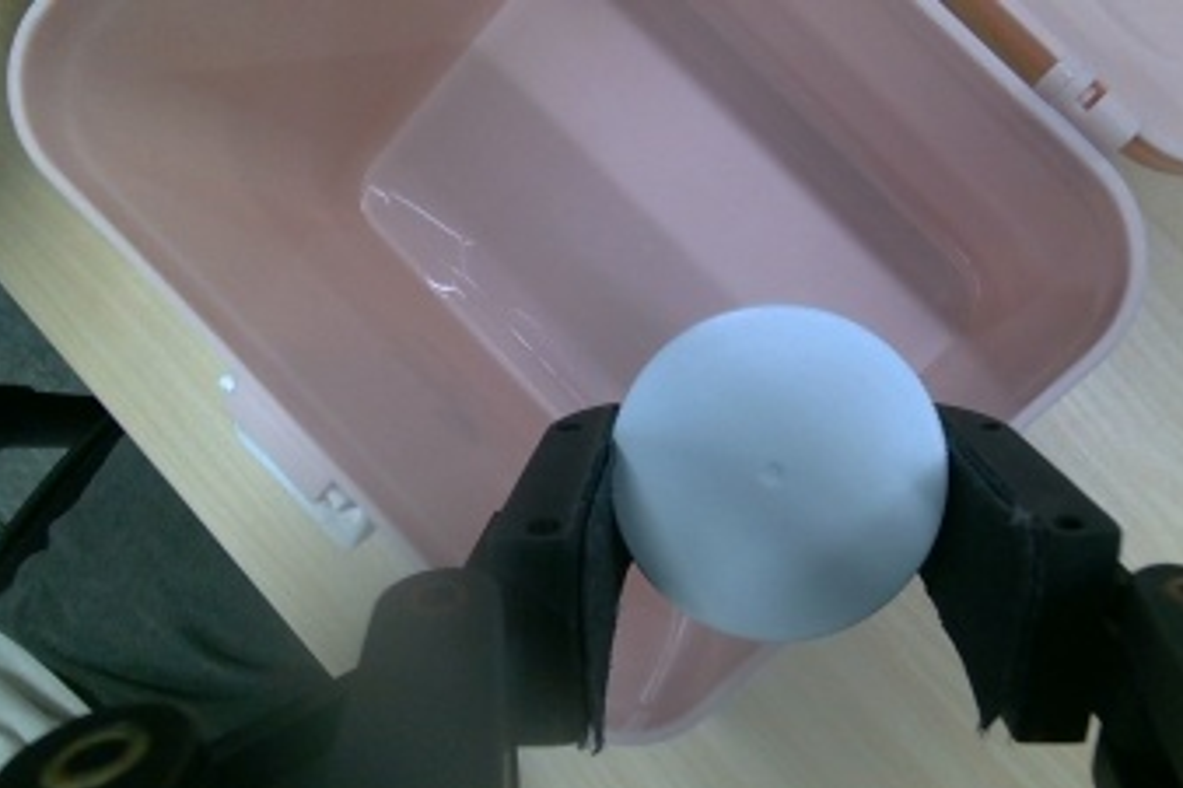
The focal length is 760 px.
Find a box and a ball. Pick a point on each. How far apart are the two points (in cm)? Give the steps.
Box: pixel (180, 145), depth ≈ 21.2 cm
Ball: pixel (771, 474), depth ≈ 8.9 cm
Gap across the image ≈ 17.6 cm
Depth gap = 21.2 - 8.9 = 12.3 cm
Total distance = √(gap across the image² + depth gap²) = √(17.6² + 12.3²) = 21.5 cm
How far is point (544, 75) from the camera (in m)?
0.280
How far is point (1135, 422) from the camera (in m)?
0.264
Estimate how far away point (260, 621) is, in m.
0.413
